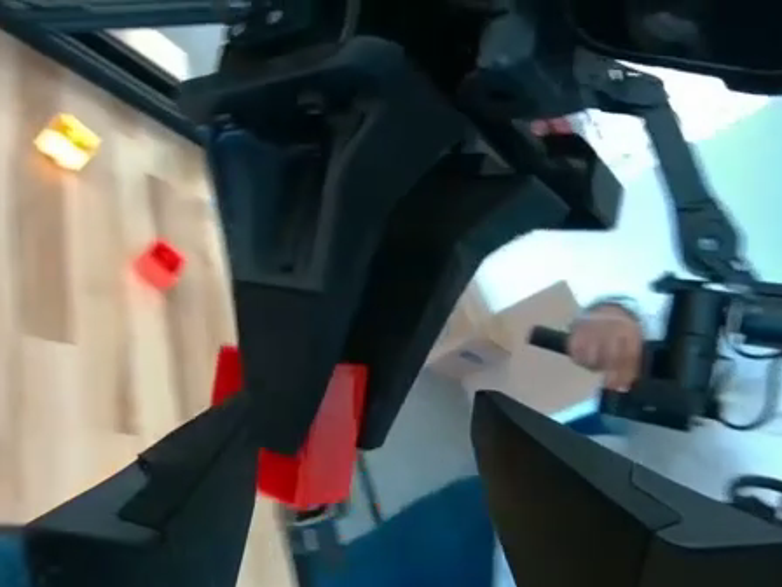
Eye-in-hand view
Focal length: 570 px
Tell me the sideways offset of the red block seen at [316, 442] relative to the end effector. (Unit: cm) 1.2 centimeters to the left
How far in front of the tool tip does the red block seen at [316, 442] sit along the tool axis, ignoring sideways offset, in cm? 0.7 centimeters
